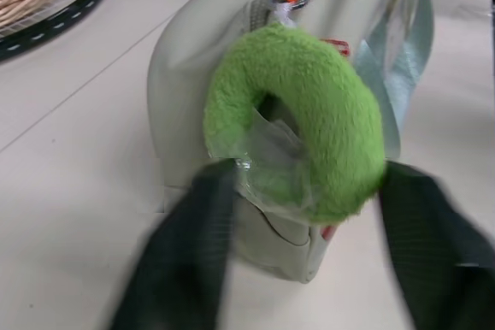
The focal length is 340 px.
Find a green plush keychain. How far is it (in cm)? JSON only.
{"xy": [278, 61], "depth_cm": 9.5}
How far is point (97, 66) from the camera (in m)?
0.349
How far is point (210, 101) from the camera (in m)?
0.114
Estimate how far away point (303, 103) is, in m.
0.094
